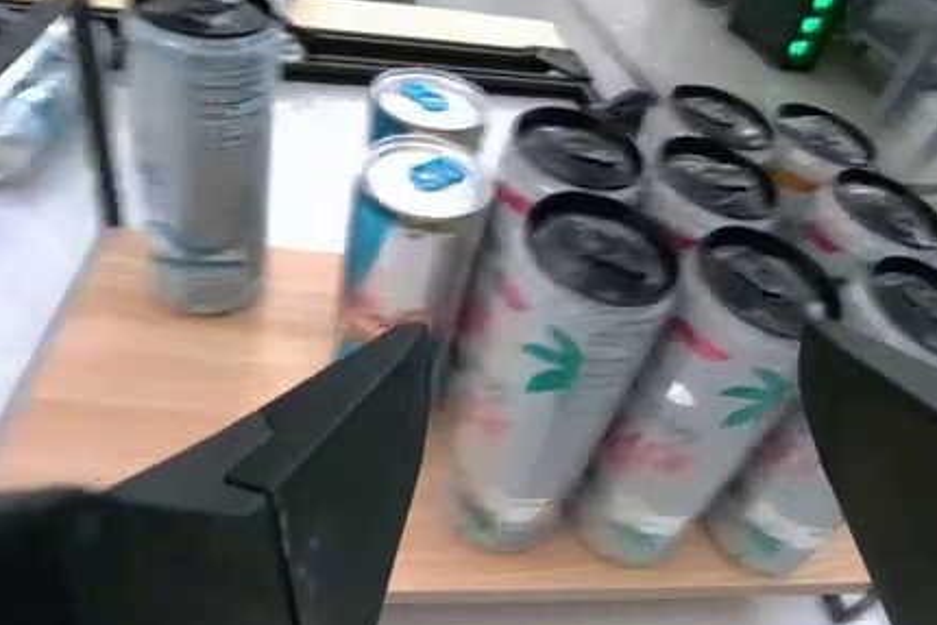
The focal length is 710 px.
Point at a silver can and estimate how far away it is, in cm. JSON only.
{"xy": [426, 103], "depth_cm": 30.7}
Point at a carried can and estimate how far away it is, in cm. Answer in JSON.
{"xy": [201, 35], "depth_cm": 26.5}
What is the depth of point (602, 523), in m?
0.300
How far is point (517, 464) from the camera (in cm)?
25.9
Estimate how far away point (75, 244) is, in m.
0.425
